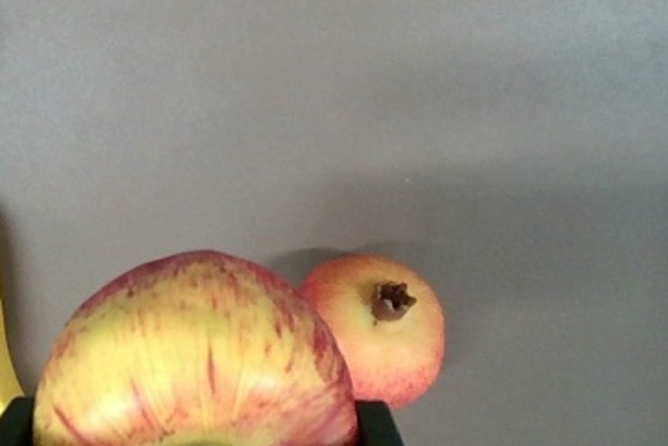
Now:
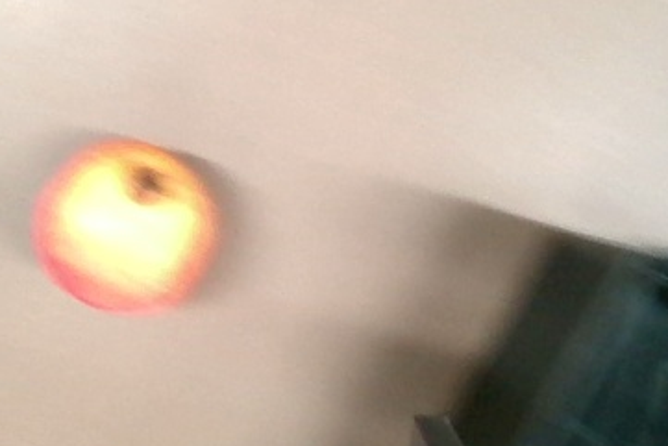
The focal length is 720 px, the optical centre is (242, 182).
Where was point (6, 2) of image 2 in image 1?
[162, 170]
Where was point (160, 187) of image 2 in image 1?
[398, 297]
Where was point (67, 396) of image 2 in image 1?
out of view
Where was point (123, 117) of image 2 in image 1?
[304, 232]
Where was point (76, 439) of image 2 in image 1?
out of view
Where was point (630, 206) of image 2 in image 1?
out of view
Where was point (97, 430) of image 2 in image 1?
out of view
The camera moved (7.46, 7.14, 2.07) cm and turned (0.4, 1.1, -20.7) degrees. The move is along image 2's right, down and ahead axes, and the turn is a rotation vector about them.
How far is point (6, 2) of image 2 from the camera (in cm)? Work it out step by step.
Same point in image 1: (162, 170)
Lens distortion: small
With the camera's turn undone = (162, 170) rotated by (-0.4, -1.1, 20.7) degrees = (157, 145)
Disparity in x = 157 − 6 = 151 px
Pixels from centre = 157 − 242 = -85 px
Depth = (focal length × move right − pixels from centre × move ahead) / disparity = (720 × 7.46 − (-85) × 2.07) / 151 = (5371.2 − (-175.95)) / 151 = 5547.15 / 151 = 36.7 cm
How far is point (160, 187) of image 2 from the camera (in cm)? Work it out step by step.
Same point in image 1: (398, 297)
Lens distortion: small
With the camera's turn undone = (398, 297) rotated by (-0.4, -1.1, 20.7) degrees = (333, 347)
Disparity in x = 333 − 160 = 173 px
Pixels from centre = 333 − 242 = 91 px
Depth = (focal length × move right − pixels from centre × move ahead) / disparity = (720 × 7.46 − 91 × 2.07) / 173 = (5371.2 − 188.37) / 173 = 5182.83 / 173 = 30.0 cm
